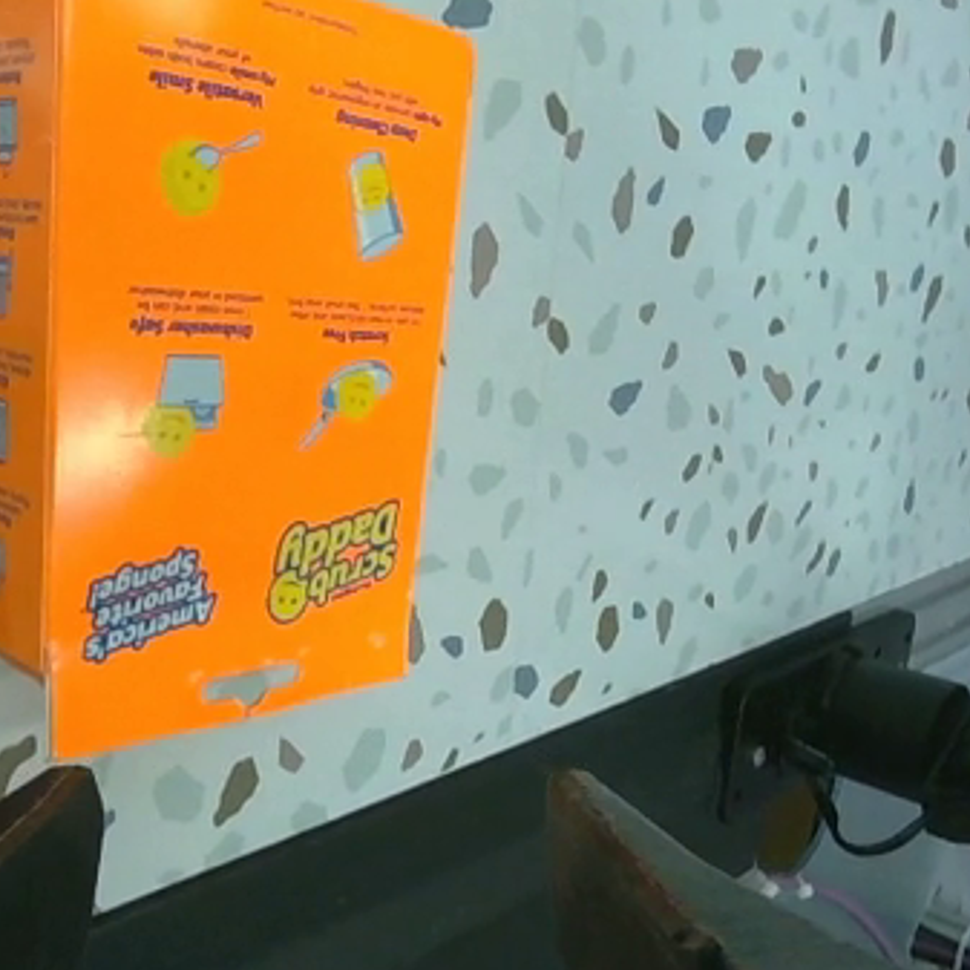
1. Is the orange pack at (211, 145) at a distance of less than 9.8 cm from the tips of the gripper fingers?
no
